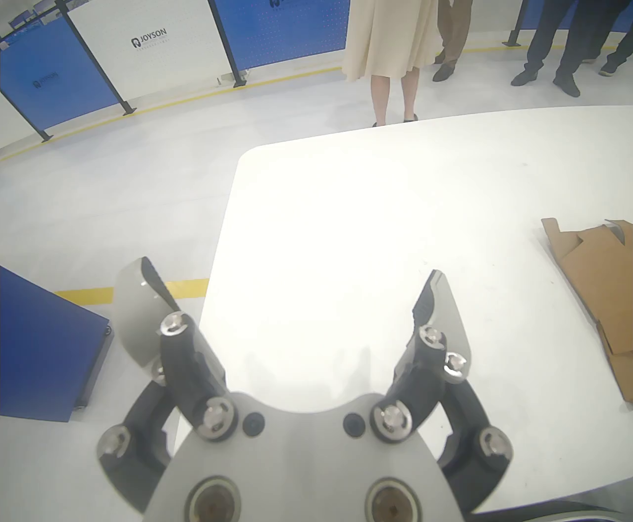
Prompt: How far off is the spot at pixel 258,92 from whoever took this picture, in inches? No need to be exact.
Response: 92 inches

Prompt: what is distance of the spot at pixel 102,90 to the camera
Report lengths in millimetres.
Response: 2409 millimetres

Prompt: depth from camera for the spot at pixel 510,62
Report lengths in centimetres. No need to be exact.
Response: 194 centimetres

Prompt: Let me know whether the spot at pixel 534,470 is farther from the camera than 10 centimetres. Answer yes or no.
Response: yes

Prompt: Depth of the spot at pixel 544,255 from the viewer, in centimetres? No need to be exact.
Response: 30 centimetres

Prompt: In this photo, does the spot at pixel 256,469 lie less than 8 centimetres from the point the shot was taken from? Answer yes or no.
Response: yes

